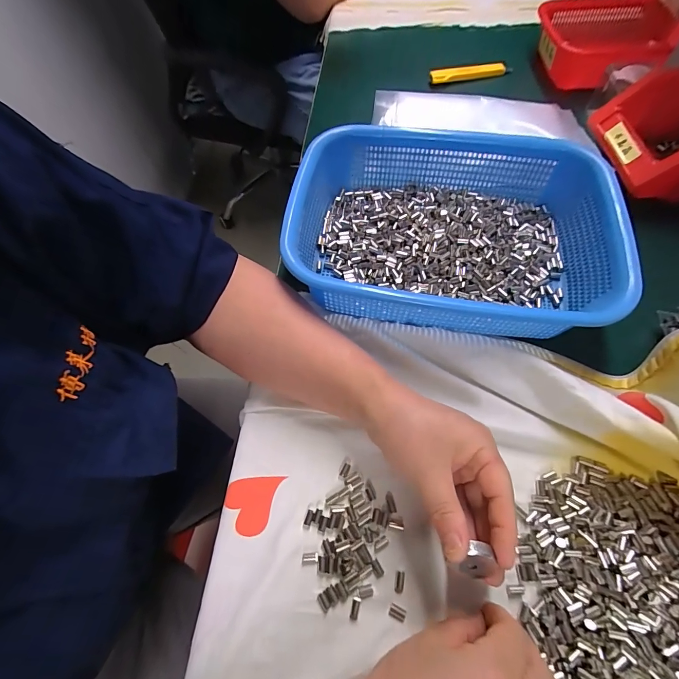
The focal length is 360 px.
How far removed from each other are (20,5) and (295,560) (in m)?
1.355

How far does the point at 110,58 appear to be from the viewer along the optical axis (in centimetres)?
94.3

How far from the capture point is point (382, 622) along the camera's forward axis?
0.800ft

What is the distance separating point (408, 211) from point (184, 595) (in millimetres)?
519

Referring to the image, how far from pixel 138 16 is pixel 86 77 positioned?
0.923 ft

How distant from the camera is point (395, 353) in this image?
0.317 m

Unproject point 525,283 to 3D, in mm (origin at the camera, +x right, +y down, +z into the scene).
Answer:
(181, -54, 348)

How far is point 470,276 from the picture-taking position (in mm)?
348

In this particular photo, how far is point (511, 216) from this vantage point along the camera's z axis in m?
0.376

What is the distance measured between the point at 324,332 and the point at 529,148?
0.903 ft

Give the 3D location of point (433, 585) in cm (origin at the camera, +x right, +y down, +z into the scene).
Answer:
(6.7, 17.4, 25.2)

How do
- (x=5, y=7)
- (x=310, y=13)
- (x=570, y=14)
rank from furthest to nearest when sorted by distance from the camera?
(x=5, y=7)
(x=310, y=13)
(x=570, y=14)

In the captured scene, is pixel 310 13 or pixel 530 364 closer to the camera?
pixel 530 364

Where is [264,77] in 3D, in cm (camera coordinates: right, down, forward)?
(-18.0, -63.2, 86.1)

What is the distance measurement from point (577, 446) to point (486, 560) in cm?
13.6

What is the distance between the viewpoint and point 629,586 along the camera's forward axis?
0.786 feet

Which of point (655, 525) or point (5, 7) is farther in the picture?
point (5, 7)

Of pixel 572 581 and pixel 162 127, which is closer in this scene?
pixel 572 581

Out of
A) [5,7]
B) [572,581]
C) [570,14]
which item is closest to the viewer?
[572,581]

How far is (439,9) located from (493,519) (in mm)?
792

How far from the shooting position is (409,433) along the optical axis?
0.792 feet

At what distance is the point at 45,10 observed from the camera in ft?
2.860

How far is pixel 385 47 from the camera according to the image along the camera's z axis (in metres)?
0.651
